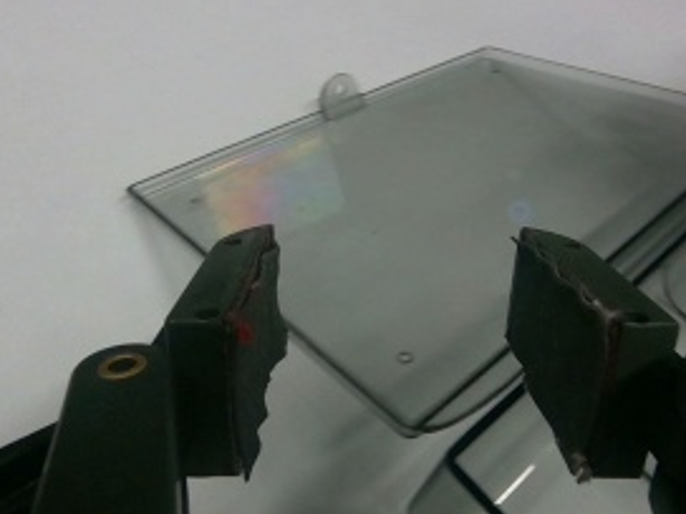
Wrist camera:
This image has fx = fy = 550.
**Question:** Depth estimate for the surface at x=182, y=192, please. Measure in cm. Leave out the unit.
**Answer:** 18.3

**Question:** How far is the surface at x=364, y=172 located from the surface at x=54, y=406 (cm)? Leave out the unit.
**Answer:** 12.4

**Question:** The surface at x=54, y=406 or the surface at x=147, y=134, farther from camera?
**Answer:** surface at x=147, y=134

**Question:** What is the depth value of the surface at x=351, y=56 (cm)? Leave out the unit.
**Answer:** 24.9

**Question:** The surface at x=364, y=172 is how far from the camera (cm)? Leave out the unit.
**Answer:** 20.1

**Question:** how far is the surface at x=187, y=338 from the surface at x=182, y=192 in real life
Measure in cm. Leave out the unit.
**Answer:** 11.9

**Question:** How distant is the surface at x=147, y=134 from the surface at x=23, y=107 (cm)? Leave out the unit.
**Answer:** 4.6

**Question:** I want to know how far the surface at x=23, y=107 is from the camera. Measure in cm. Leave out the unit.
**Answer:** 19.8

